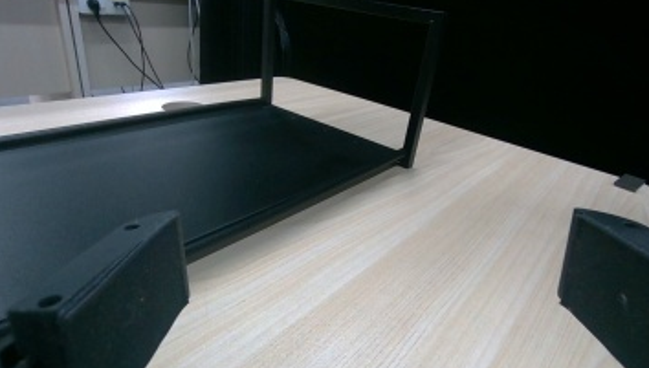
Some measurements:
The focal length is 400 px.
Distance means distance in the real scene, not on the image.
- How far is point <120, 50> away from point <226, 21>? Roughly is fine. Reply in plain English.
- 461 millimetres
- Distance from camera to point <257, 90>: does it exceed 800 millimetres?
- No.
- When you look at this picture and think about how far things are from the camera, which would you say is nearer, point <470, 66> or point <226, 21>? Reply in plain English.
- That's point <470, 66>.
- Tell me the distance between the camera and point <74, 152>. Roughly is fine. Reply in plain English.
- Maybe 325 millimetres.
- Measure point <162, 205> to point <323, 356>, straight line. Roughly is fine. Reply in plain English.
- About 153 millimetres apart.
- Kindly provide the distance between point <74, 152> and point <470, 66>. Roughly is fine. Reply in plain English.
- That's roughly 918 millimetres.
